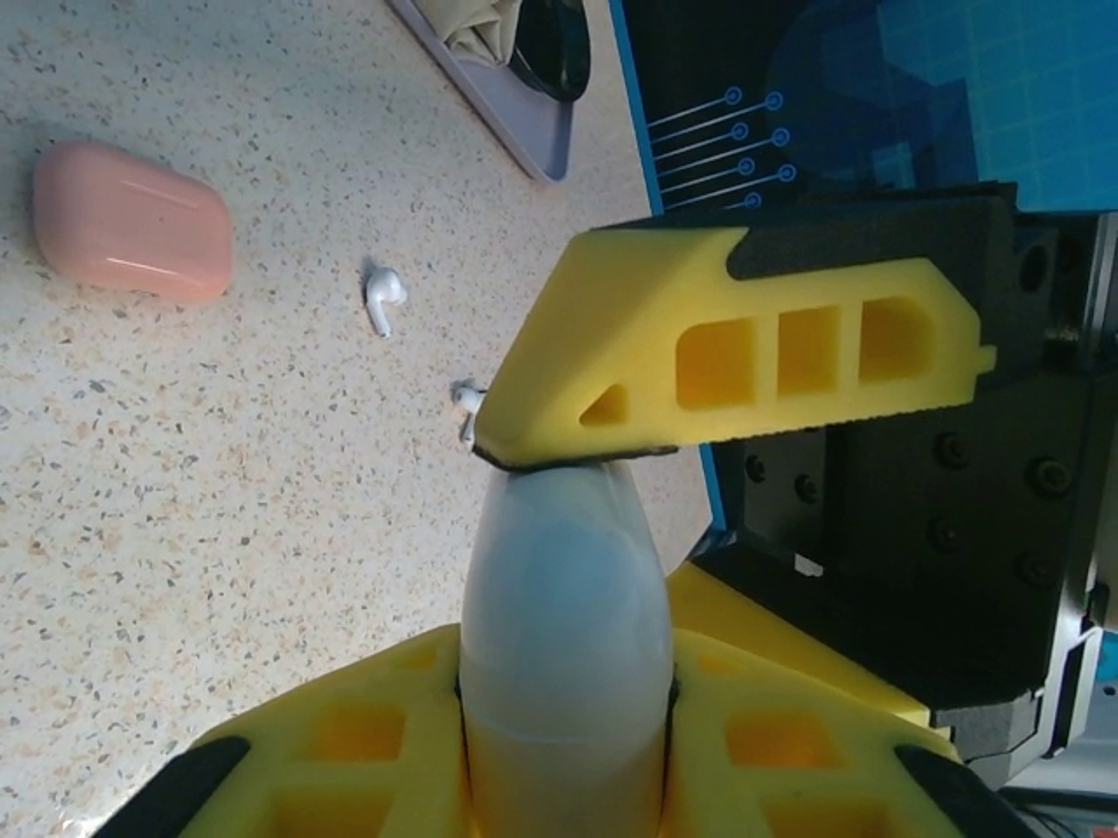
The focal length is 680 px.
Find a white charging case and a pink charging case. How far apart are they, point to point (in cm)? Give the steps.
White charging case: pixel (568, 646), depth ≈ 5.9 cm
Pink charging case: pixel (131, 217), depth ≈ 21.1 cm
Offset across the image ≈ 15.8 cm
Depth offset = 21.1 - 5.9 = 15.2 cm
Total distance = √(offset across the image² + depth offset²) = √(15.8² + 15.2²) = 21.9 cm
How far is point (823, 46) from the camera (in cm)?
66.1
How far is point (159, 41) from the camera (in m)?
0.25
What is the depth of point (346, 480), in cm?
30.1
